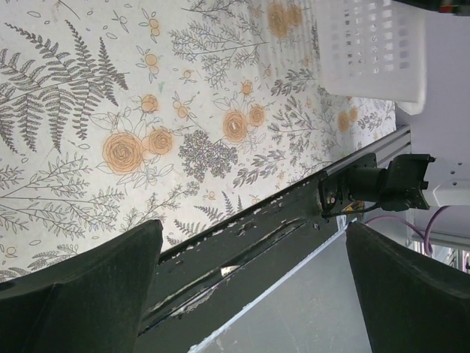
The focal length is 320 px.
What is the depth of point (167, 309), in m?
0.356
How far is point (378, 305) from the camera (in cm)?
11.0
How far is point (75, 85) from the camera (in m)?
0.278
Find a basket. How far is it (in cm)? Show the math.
Pixel: (371, 30)
Opposite edges: (320, 55), (424, 55)
Span in the image = 424 - 320 = 104 px
Actual span ~ 11.7 cm
Depth = focal length * actual span / span in the image = 320 * 11.7 / 104 = 36.0 cm
